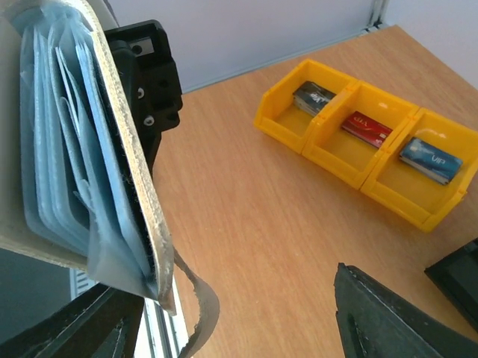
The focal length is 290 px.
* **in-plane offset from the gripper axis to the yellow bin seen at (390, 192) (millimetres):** 241 to the right and 152 down
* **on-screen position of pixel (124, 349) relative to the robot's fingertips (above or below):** below
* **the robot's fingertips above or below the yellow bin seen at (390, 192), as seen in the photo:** below
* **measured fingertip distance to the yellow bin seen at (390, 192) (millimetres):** 442
